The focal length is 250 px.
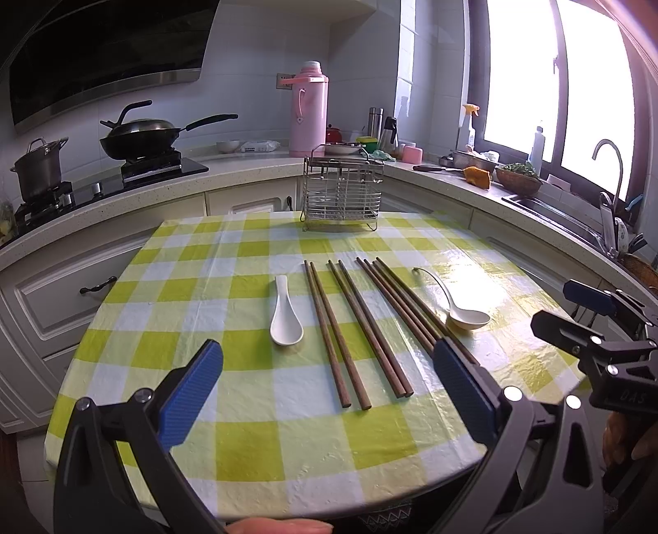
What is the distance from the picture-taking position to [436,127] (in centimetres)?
112.3

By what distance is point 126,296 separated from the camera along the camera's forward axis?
29.9cm

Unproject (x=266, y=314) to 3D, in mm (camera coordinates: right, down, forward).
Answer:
(-76, 54, 305)

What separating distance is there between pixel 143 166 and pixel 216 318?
2.162 ft

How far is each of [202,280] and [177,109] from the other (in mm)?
989

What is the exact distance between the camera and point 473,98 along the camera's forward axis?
981 millimetres

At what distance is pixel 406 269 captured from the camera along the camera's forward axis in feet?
1.364

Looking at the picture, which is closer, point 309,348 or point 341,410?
point 341,410

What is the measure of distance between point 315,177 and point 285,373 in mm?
372

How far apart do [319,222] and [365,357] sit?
1.027 ft

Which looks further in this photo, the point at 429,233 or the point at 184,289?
the point at 429,233

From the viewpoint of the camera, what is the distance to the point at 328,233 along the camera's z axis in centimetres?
51.6

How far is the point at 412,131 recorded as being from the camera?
1075 millimetres

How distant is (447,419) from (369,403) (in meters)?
0.081

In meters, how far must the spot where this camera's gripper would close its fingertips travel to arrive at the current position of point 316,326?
0.167

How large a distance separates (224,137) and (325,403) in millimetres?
1227

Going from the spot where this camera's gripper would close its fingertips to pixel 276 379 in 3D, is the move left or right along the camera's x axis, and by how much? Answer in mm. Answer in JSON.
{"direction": "left", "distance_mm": 50}

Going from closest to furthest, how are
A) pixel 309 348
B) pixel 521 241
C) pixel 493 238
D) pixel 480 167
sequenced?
pixel 309 348 → pixel 521 241 → pixel 493 238 → pixel 480 167

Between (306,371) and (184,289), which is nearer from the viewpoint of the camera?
(306,371)

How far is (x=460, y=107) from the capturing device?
970mm

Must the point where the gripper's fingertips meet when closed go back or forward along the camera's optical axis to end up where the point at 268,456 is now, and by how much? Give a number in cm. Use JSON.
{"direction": "forward", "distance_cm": 3.0}

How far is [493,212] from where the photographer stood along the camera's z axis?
0.572 m

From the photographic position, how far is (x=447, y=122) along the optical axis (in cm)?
106.5

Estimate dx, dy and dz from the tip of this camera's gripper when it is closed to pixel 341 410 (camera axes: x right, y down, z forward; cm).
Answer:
(1.3, 9.2, 7.4)

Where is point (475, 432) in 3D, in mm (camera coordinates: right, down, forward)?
(52, 57, 64)

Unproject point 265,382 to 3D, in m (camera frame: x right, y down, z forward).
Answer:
(-0.060, 0.108, 0.224)

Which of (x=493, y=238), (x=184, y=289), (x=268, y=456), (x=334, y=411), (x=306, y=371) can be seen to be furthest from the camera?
(x=493, y=238)
